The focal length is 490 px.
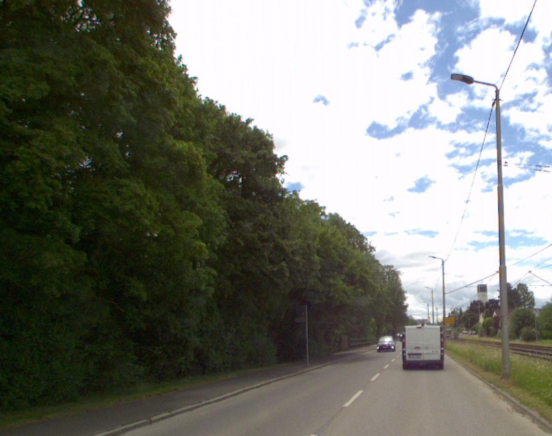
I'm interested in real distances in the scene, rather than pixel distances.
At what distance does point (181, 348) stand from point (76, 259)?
9459 mm

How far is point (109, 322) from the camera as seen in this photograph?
53.7 ft

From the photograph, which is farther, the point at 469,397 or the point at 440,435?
the point at 469,397

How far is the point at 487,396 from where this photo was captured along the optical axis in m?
10.7

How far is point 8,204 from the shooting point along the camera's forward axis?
10.5 metres

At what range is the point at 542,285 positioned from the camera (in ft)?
136

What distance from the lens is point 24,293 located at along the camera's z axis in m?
13.2

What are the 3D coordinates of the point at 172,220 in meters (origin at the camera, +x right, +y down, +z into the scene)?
(-2.29, 0.13, 12.94)

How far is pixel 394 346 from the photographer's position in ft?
146

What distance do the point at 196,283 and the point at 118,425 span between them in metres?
7.59

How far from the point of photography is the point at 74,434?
8.82 meters

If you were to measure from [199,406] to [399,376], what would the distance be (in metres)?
7.86

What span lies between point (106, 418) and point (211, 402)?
2.76 meters

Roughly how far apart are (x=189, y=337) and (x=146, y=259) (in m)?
4.25

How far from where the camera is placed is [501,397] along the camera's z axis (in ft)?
33.7

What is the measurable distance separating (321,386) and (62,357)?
6.94m

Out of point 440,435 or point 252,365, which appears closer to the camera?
point 440,435

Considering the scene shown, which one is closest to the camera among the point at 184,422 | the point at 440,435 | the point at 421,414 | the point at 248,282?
the point at 440,435

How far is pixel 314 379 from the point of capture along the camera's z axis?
58.3ft

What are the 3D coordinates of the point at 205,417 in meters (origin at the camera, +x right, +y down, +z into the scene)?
(-1.45, 4.00, 10.19)

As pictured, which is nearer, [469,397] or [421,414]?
[421,414]

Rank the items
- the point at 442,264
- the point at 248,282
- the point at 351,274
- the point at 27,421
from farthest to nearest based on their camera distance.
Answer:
the point at 442,264
the point at 351,274
the point at 248,282
the point at 27,421

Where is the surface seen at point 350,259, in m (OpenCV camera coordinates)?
(5.16, 2.68, 34.30)
